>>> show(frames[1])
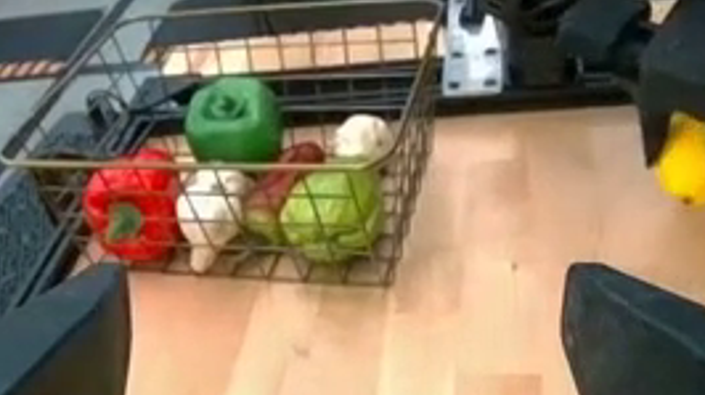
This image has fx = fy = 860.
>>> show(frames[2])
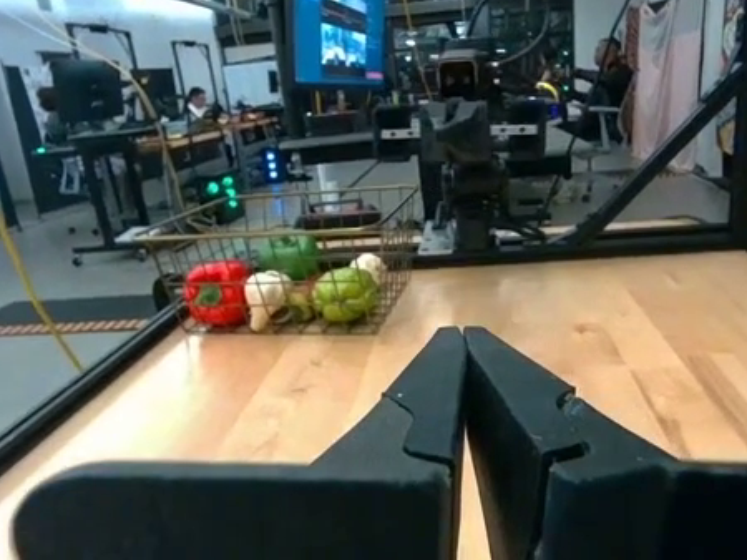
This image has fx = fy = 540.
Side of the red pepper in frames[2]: left.
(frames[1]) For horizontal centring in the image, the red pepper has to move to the right.
